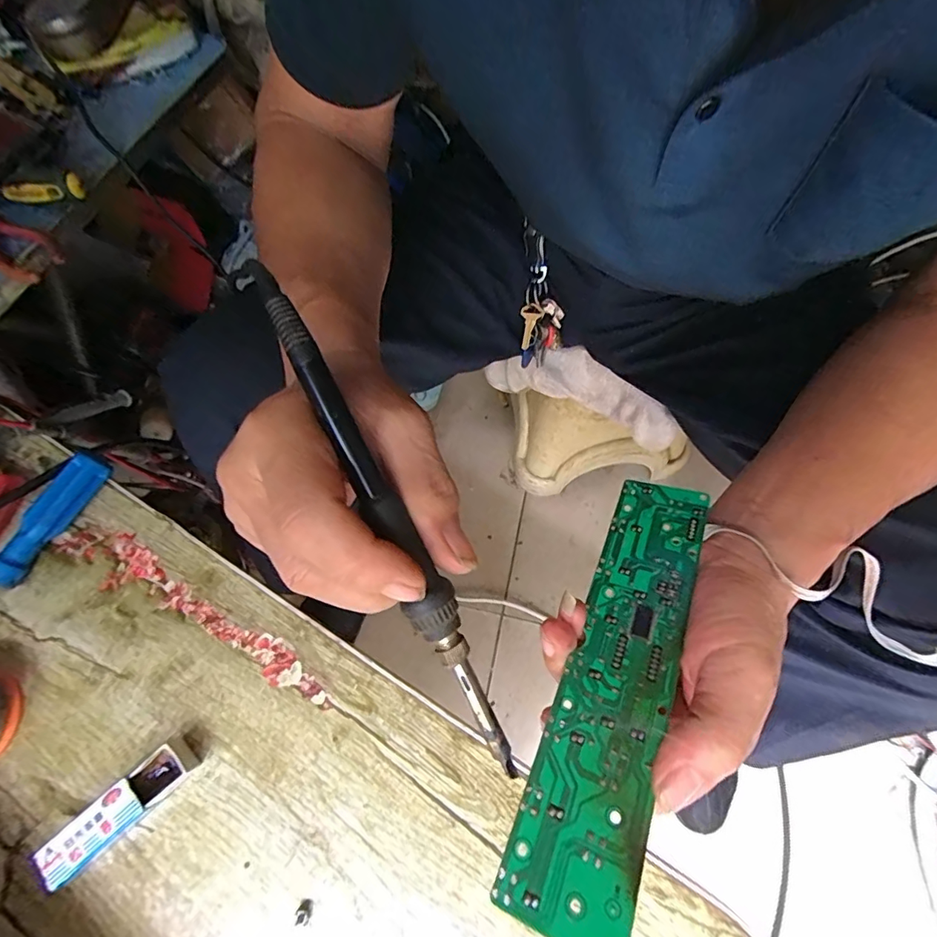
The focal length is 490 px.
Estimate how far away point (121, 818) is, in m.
0.242
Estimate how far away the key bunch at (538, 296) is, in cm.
49.4
